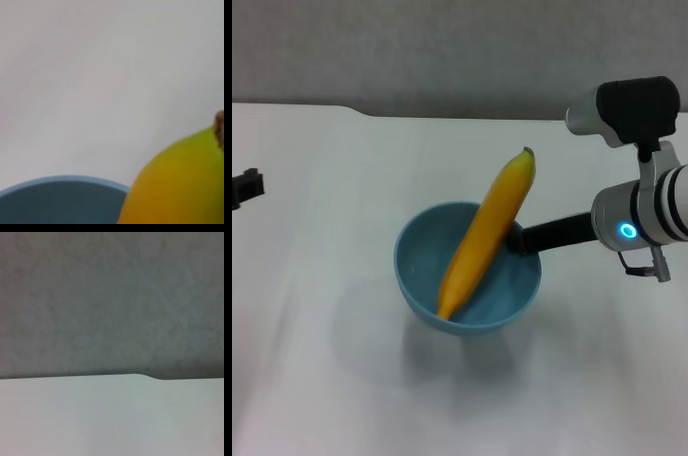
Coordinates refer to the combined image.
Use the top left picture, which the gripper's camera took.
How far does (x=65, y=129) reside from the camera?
0.436 metres

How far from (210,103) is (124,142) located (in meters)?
0.090

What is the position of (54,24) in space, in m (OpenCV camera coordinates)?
(-0.076, -0.116, 0.571)

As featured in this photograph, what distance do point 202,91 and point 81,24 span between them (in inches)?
8.27

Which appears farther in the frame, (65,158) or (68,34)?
(68,34)

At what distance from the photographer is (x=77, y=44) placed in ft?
1.732

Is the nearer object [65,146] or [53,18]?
[65,146]

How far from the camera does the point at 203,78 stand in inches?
16.82

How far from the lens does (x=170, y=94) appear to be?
42.6 centimetres

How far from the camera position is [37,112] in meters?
0.465

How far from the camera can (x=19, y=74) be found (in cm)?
52.0

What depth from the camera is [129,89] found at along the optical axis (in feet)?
1.470

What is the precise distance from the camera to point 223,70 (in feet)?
1.401

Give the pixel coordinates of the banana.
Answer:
[194, 214]

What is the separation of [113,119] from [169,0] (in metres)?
0.196

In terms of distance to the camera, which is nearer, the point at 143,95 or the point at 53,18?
the point at 143,95

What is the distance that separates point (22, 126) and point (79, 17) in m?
0.186

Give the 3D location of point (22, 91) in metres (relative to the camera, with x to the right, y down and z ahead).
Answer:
(-0.104, -0.024, 0.497)
